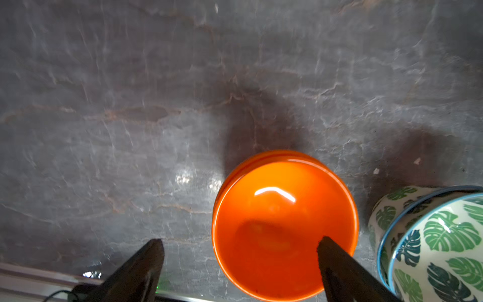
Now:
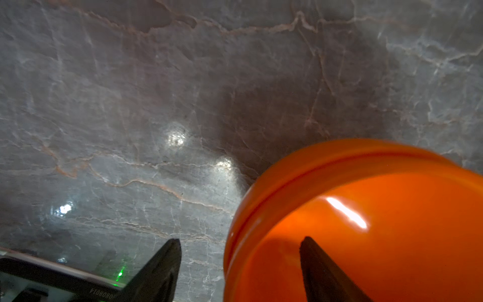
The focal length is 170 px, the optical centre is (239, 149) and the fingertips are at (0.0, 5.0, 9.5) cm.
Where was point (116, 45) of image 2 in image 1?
[141, 132]
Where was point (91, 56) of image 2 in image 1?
[129, 140]
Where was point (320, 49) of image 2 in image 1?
[248, 107]
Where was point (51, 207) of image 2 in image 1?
[109, 237]
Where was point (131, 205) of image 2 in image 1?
[159, 224]
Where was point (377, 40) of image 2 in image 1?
[277, 95]
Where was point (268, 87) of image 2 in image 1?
[226, 132]
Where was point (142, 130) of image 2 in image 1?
[160, 173]
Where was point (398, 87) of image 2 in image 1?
[299, 114]
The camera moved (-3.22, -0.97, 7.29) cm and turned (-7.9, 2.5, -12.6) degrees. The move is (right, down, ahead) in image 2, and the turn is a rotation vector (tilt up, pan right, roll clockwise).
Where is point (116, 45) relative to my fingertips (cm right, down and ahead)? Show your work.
Same point in image 1: (141, 132)
Lens distortion: small, but non-square pixels can throw off triangulation
Depth: about 9.4 cm
Right of the camera: about -6.8 cm
Down from the camera: about -5.4 cm
Offset = (right, down, depth) - fingertips = (-6.8, -5.4, 9.4) - (0.0, 5.0, 9.5) = (-6.8, -10.4, -0.1) cm
If I closed now, would that point be between the fingertips? no
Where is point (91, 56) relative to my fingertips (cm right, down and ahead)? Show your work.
Same point in image 1: (129, 140)
Lens distortion: small, but non-square pixels can throw off triangulation
Depth: about 9.5 cm
Right of the camera: about -8.4 cm
Down from the camera: about -4.9 cm
Offset = (right, down, depth) - fingertips = (-8.4, -4.9, 9.5) - (0.0, 5.0, 9.5) = (-8.4, -9.9, 0.0) cm
If I closed now, would that point be between the fingertips? no
